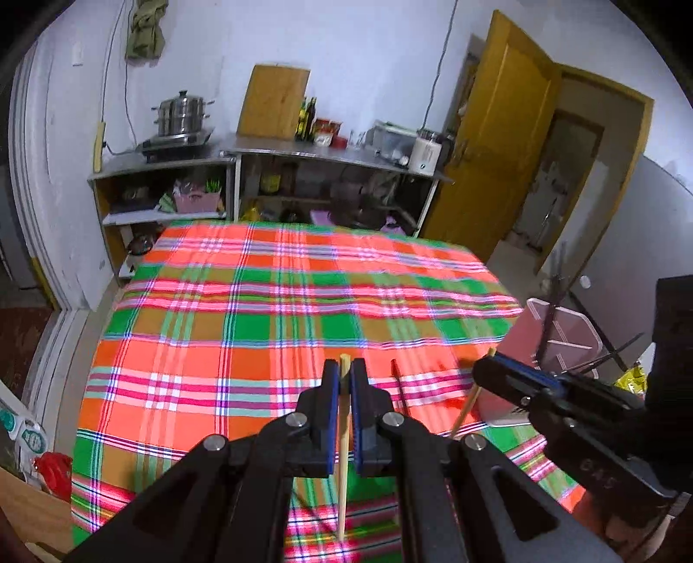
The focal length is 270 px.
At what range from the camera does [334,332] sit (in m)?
0.336

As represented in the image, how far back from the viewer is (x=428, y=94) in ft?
4.185

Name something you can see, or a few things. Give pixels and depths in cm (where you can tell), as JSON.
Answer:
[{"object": "plaid tablecloth", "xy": [260, 312], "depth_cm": 33.3}, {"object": "chopstick", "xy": [343, 455]}]

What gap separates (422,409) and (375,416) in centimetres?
23.8

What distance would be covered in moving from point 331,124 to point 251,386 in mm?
1493

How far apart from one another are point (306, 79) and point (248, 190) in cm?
70.9

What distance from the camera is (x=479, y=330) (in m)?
0.410

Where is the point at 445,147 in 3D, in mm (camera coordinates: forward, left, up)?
(1151, -532, 779)

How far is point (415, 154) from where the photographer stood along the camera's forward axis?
1185 mm

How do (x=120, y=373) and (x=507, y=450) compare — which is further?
(x=507, y=450)

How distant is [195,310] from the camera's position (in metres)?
0.311

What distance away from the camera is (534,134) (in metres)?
1.234

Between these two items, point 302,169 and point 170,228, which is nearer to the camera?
point 170,228

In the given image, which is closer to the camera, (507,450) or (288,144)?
(507,450)

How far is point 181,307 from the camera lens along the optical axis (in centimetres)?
30.8

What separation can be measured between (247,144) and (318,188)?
53.0cm

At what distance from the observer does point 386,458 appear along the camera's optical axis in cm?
6.6

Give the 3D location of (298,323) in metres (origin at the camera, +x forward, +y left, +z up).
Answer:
(0.332, 0.055, -0.033)
